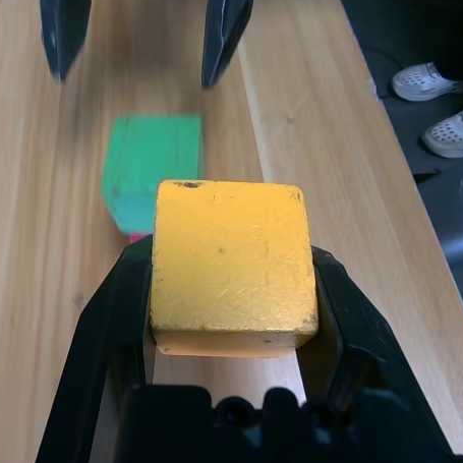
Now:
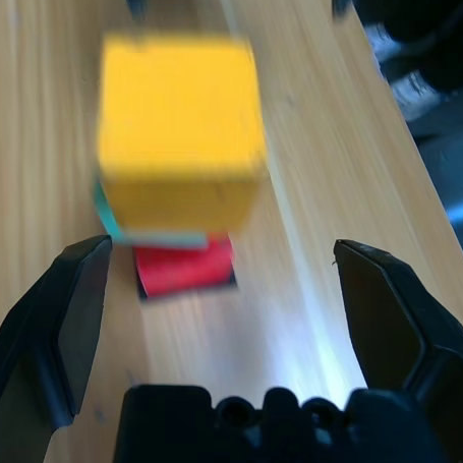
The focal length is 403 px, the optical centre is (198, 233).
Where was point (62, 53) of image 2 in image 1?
[98, 83]
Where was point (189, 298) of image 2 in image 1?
hidden
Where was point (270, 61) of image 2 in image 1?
[274, 87]
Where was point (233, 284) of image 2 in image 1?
hidden
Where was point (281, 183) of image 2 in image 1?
hidden
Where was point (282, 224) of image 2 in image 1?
hidden
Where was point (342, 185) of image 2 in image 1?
[329, 193]
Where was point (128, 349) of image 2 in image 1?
hidden
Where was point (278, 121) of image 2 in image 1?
[275, 137]
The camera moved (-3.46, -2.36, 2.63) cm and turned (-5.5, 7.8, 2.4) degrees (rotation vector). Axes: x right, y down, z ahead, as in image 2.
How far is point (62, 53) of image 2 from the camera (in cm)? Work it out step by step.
Same point in image 1: (98, 83)
Lens distortion: small
Without the rotation = (98, 83) rotated by (5.5, -7.8, -2.4) degrees = (24, 35)
Parallax in x = 24 - 62 = -38 px
Pixels from centre = 24 - 198 = -174 px
Depth = (focal length · move right - pixels from centre · move ahead) / parallax = (403 · (-3.46) - (-174) · 2.63) / (-38) = (-1394.38 - (-457.62)) / (-38) = -936.76 / (-38) = 24.7 cm
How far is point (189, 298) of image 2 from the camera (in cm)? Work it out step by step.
Same point in image 1: hidden, so can't triangulate
Estimated depth ≈ 19.0 cm
